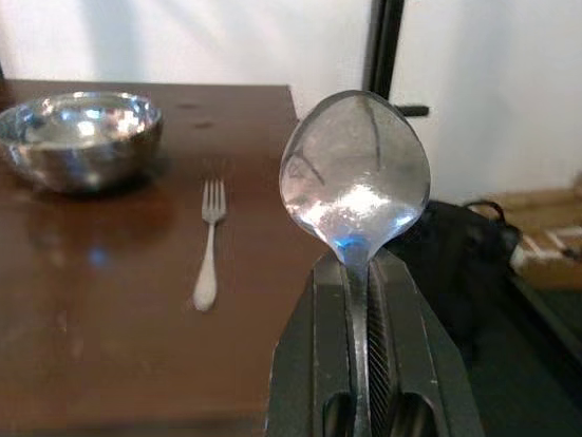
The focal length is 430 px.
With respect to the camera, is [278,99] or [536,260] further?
[536,260]

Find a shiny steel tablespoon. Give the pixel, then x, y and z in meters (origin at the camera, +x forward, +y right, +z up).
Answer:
(354, 175), at (0.118, 0.018, 0.012)

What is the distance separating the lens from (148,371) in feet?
0.868

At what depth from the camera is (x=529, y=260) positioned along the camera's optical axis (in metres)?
1.114

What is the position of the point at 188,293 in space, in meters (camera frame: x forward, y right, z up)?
(0.319, -0.076, -0.056)

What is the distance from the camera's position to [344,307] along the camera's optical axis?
3.28 inches

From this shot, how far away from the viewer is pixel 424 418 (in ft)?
0.214

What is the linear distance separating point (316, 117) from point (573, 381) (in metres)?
1.064

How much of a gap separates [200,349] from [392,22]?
765mm

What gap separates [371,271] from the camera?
9.4 cm

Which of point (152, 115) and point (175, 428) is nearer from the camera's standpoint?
point (175, 428)

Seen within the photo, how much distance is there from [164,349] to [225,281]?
0.070 meters

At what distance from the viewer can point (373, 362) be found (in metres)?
0.079

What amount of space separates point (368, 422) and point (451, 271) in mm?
974

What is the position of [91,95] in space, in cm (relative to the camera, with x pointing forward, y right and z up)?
(47.4, -22.2, 13.7)

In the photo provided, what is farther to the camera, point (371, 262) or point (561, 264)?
point (561, 264)

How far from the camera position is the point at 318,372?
7.0 cm

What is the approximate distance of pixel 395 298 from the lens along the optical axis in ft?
0.273
